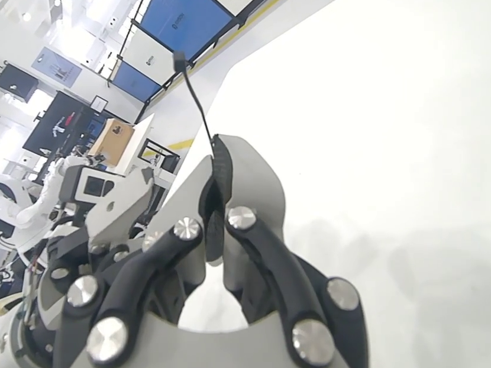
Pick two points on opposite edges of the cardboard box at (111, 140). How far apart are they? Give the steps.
Actual size ≈ 28.0 cm
Edges: (104, 156), (121, 122)
Size in the image = √((121 - 104)² + (156 - 122)²) = 38 px
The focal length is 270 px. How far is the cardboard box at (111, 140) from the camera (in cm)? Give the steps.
Depth = focal length · actual size / size in the image = 270 · 28.0 / 38 = 198.9 cm
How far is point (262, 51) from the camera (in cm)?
54.8
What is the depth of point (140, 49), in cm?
382.9
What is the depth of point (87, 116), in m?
3.692
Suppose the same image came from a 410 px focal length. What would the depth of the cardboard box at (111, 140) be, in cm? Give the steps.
Depth = focal length · actual size / size in the image = 410 · 28.0 / 38 = 302.1 cm
